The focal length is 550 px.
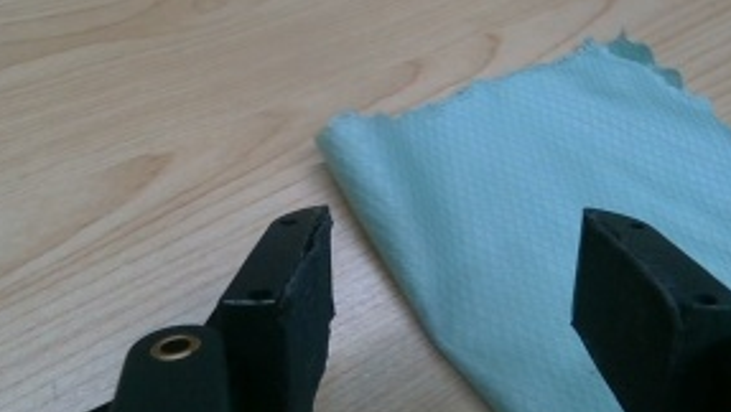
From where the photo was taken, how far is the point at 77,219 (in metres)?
0.14

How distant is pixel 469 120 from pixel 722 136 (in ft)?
0.28

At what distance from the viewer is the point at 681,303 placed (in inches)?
2.62

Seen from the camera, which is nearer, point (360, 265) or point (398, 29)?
point (360, 265)

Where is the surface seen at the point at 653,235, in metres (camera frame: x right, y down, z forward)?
(0.046, 0.005, 0.084)

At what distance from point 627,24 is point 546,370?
0.484 ft

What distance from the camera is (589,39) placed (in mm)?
195

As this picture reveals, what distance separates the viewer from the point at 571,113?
0.571 feet

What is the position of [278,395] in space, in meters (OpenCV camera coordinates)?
(-0.011, 0.025, 0.072)

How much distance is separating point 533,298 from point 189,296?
0.08 metres

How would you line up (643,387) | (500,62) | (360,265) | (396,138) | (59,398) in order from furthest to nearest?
1. (500,62)
2. (396,138)
3. (360,265)
4. (59,398)
5. (643,387)

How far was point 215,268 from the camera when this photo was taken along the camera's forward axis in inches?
5.26

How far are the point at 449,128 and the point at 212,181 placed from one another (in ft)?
0.23

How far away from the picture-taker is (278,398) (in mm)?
72

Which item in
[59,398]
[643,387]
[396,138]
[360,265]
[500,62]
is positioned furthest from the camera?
[500,62]

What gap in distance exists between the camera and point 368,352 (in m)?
0.12

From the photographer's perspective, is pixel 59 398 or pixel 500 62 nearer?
pixel 59 398

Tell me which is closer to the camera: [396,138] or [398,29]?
[396,138]

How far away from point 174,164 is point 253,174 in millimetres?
21

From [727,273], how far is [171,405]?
0.15 meters

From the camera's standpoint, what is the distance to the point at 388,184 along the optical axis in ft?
0.48

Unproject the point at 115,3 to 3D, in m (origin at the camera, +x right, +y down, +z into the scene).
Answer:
(-0.080, -0.065, 0.185)

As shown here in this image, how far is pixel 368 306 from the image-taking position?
0.431ft
